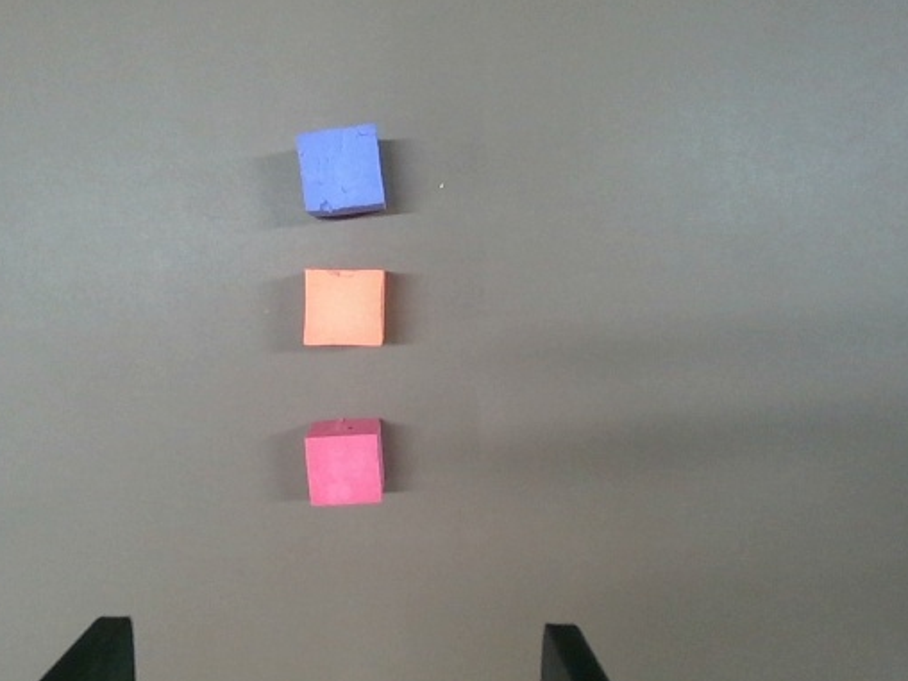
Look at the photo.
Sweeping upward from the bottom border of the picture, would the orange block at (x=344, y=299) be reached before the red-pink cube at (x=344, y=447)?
no
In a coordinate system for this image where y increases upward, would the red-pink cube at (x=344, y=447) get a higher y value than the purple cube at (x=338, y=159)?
no
